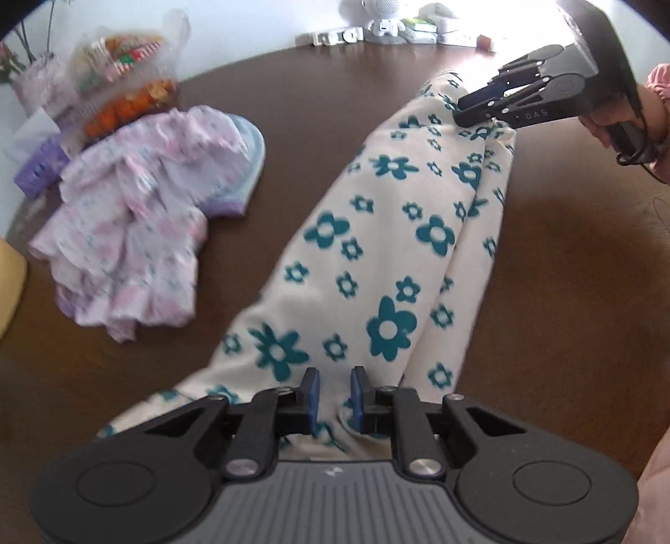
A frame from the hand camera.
Has the brown table near x=565, y=272 got more than 32 centimetres of space between it and the camera? (Y/N)
If something is missing from the image, reply N/A.
N
Distance, point x=235, y=129 to point x=167, y=199 in centimeters?
9.1
When you look at this picture and think about how far things are from the camera, which would you say is nearer, point x=467, y=432 or point x=348, y=157?
point x=467, y=432
